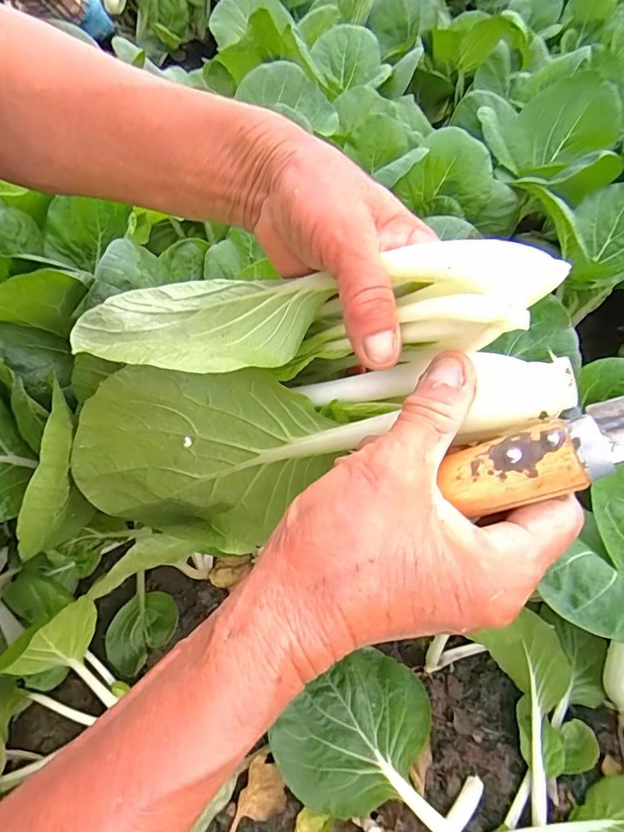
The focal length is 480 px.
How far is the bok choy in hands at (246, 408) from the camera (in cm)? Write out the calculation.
Opposite edges: (74, 443), (571, 363)
Real size ≈ 27.9 cm
Apparent size = sqrt((571 - 74)^2 + (443 - 363)^2) = 503 px
Depth = focal length * real size / apparent size = 480 * 27.9 / 503 = 26.6 cm
